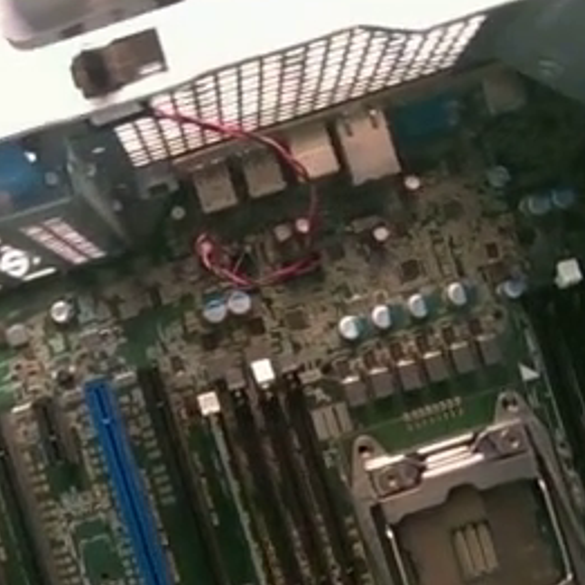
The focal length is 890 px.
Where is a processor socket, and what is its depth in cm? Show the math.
Pixel: (480, 550)
Opposite edges: (380, 576), (579, 515)
Apparent size = √((579 - 380)² + (576 - 515)²) = 208 px
Physical size ≈ 7.7 cm
Distance = focal length × physical size / apparent size = 890 × 7.7 / 208 = 32.9 cm
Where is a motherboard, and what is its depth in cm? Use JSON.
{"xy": [350, 449], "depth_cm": 33.1}
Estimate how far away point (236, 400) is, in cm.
32.8
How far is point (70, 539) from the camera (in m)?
0.335
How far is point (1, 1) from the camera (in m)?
0.350
